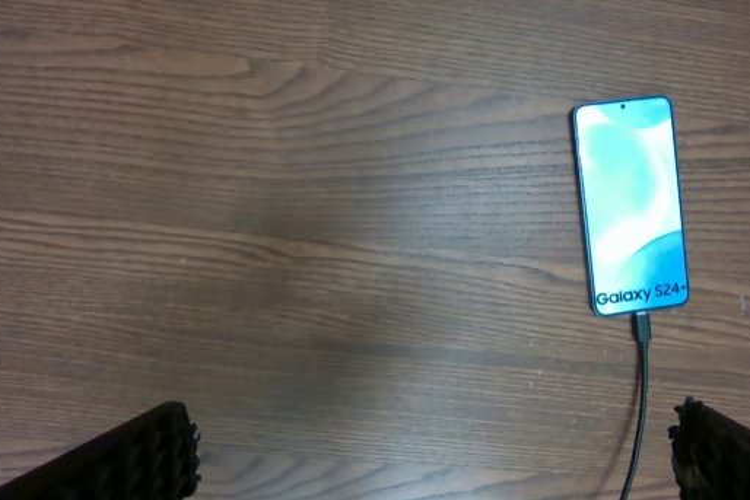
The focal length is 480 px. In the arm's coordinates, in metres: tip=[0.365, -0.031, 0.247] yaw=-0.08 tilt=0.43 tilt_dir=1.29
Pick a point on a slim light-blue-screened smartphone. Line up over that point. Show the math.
Slim light-blue-screened smartphone: at (623, 129)
Spot straight below the gripper: (388, 295)
Offset right in the picture ≈ 0.169 m
Offset up in the picture ≈ 0.125 m
Picture right, in the arm's axes = (cos(yaw), sin(yaw)) = (cos(-0.08), sin(-0.08)) = (0.997, -0.080)
Picture up, in the arm's axes = (-sin(yaw), cos(yaw)) = (0.080, 0.997)
Move = offset right × picture right + offset up × picture up = 0.169 × (0.997, -0.080) + 0.125 × (0.080, 0.997) = (0.178, 0.111) m
Target = tip + move = (0.365, -0.031) + (0.178, 0.111) = (0.543, 0.080) m
Length of the move = √(0.178² + 0.111²) = 0.210 m
Lined up before moving (within 0.02 m)? 0.210 ≥ 0.02, so no
